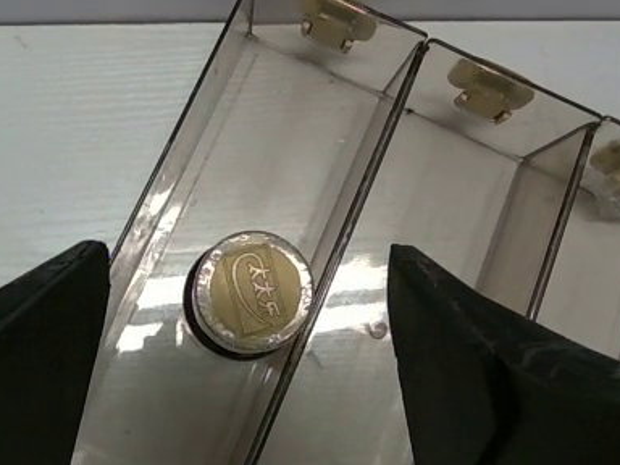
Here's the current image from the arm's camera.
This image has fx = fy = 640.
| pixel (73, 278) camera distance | 12.2cm. |
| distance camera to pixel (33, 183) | 29.1cm. |
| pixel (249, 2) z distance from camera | 27.1cm. |
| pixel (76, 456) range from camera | 27.6cm. |
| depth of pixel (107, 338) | 28.5cm. |
